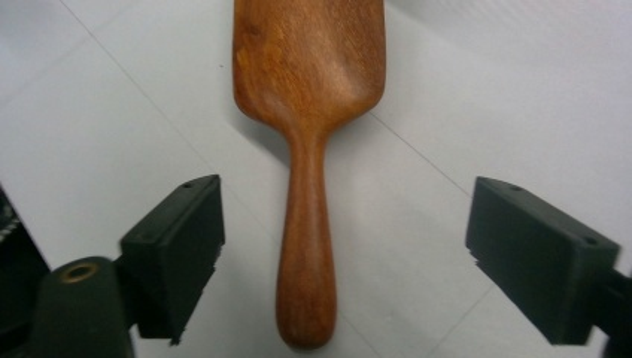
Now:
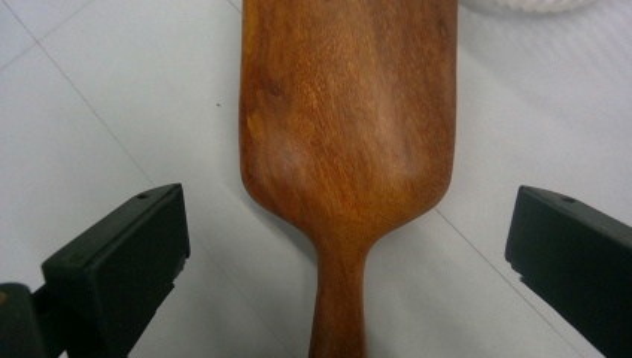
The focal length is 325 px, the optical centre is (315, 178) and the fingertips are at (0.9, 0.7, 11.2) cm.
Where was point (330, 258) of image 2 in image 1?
[296, 144]
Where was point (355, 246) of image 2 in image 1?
[314, 133]
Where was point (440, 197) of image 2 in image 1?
[377, 99]
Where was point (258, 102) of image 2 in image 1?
[244, 41]
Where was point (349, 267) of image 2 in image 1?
[310, 150]
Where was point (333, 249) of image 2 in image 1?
[297, 137]
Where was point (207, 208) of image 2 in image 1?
[212, 137]
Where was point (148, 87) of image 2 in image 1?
[169, 57]
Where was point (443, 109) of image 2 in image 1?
[373, 35]
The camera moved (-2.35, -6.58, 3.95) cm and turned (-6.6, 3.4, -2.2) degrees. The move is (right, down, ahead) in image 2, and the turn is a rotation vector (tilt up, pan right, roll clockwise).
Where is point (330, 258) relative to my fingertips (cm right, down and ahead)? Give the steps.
Match in image 1: (296, 144)
Lens distortion: small
Corrected for the turn = (296, 144) rotated by (6.6, -3.4, 2.2) degrees = (278, 104)
Parallax in y = 104 - 258 = -154 px
Pixels from centre = 104 - 178 = -74 px
Depth = (focal length × move down - pixels from centre × move ahead) / parallax = (325 × (-6.58) - (-74) × 3.95) / (-154) = (-2138.5 - (-292.3)) / (-154) = -1846.2 / (-154) = 12.0 cm
Right of the camera = (x - centre x) × depth / focal length = (330 - 315) × 12.0 / 325 = 0.6 cm
Down from the camera = (y - centre y) × depth / focal length = (258 - 178) × 12.0 / 325 = 3.0 cm
Offset = (right, down, depth) - fingertips = (0.6, 3.0, 12.0) - (0.9, 0.7, 11.2) = (-0.3, 2.3, 0.8) cm
If I closed now, would that point be between the fingertips? no
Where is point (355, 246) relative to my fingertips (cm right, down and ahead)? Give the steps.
Match in image 1: (314, 133)
Lens distortion: small
Corrected for the turn = (314, 133) rotated by (6.6, -3.4, 2.2) degrees = (297, 94)
Parallax in y = 94 - 246 = -152 px
Pixels from centre = 94 - 178 = -84 px
Depth = (focal length × move down - pixels from centre × move ahead) / parallax = (325 × (-6.58) - (-84) × 3.95) / (-152) = (-2138.5 - (-331.8)) / (-152) = -1806.7 / (-152) = 11.9 cm
Right of the camera = (x - centre x) × depth / focal length = (355 - 315) × 11.9 / 325 = 1.5 cm
Down from the camera = (y - centre y) × depth / focal length = (246 - 178) × 11.9 / 325 = 2.5 cm
Offset = (right, down, depth) - fingertips = (1.5, 2.5, 11.9) - (0.9, 0.7, 11.2) = (0.6, 1.8, 0.7) cm
If I closed now, would that point be between the fingertips? no
